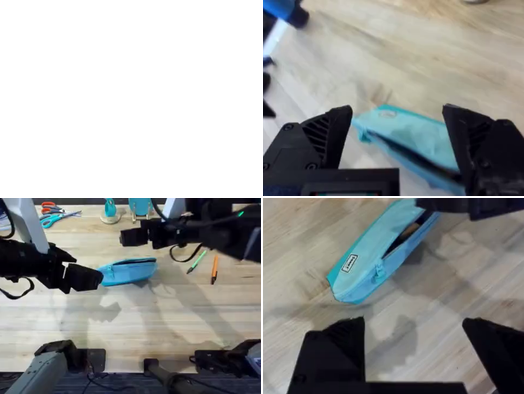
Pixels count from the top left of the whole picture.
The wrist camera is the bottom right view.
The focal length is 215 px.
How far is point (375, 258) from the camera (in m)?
0.320
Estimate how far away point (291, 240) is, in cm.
38.0
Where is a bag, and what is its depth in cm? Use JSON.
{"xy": [379, 254], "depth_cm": 32.1}
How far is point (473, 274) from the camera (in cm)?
44.6
